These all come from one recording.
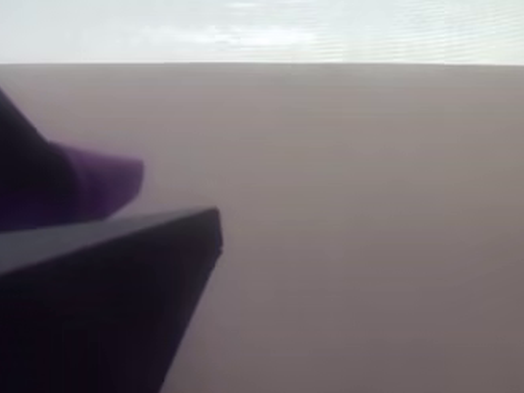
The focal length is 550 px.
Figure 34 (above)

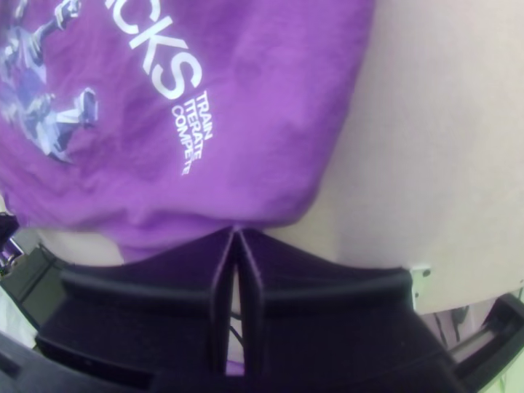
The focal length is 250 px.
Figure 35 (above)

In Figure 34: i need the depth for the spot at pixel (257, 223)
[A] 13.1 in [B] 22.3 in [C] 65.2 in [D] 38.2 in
[A]
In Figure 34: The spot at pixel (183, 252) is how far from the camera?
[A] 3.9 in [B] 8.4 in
[A]
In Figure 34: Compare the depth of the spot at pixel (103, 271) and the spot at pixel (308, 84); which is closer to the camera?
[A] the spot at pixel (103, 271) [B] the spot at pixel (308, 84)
[A]
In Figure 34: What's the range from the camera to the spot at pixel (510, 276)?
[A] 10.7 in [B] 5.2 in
[A]
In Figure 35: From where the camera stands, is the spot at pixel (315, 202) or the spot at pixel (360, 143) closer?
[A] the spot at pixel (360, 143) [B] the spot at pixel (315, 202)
[A]
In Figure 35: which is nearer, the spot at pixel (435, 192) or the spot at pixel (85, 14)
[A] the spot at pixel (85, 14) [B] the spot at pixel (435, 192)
[A]
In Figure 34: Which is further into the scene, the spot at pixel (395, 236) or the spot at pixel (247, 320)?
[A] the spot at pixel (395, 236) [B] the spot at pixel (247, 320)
[A]
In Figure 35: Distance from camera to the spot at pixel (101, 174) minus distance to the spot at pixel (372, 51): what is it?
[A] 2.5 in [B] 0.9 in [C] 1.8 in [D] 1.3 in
[A]
